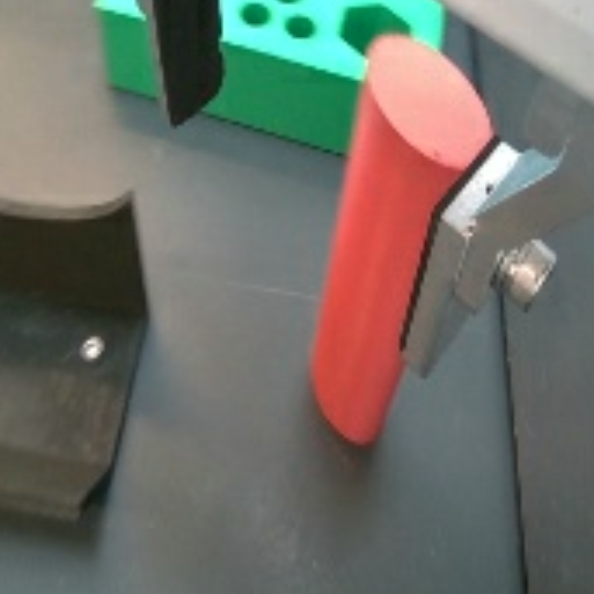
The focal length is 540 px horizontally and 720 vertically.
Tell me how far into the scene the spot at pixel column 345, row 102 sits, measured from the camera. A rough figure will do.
About 36 centimetres.
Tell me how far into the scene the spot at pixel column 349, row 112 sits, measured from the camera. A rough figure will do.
About 37 centimetres.
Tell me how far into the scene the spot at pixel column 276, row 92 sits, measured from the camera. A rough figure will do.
About 37 centimetres.
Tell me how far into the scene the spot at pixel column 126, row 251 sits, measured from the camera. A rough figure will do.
About 27 centimetres.
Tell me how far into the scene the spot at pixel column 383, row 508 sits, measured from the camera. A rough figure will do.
About 28 centimetres.
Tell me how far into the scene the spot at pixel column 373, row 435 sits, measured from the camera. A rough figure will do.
About 29 centimetres.
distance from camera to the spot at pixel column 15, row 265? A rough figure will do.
It's about 29 centimetres away.
